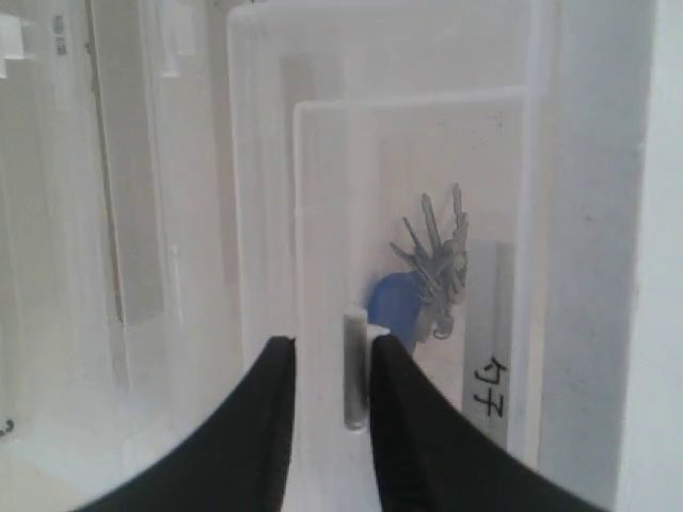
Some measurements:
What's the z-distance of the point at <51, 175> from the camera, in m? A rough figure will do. 0.24m
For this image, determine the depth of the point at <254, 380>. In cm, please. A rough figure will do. 9cm
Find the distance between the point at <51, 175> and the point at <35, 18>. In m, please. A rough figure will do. 0.07m
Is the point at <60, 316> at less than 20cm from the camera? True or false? False
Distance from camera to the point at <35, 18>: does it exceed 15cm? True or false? True
